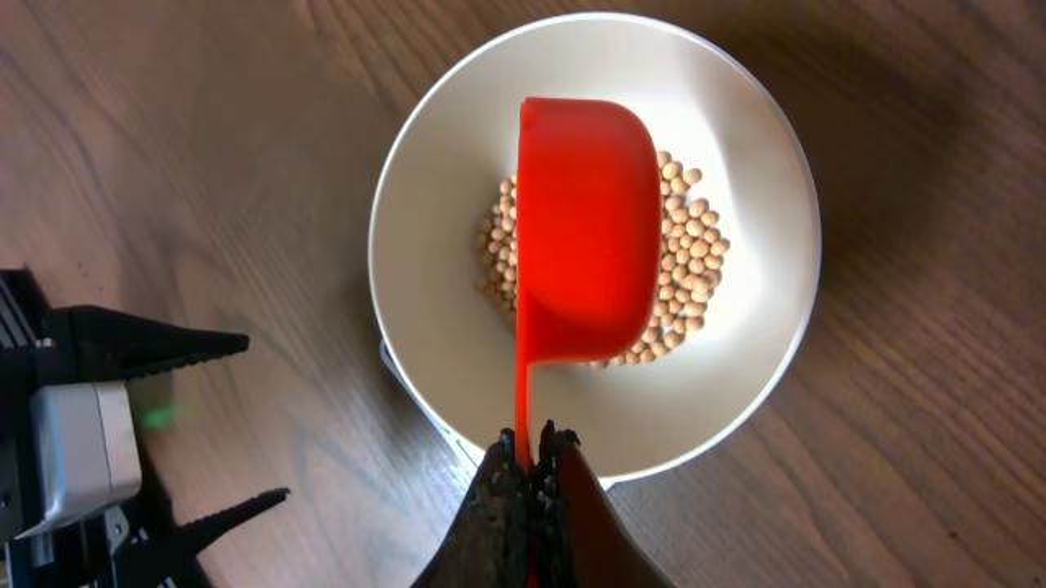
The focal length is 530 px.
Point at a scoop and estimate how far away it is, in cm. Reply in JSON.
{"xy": [585, 180], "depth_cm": 9.5}
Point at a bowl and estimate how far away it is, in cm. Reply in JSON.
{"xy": [651, 410], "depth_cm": 21.2}
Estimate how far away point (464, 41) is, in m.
0.32
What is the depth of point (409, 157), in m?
0.22
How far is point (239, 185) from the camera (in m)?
0.40
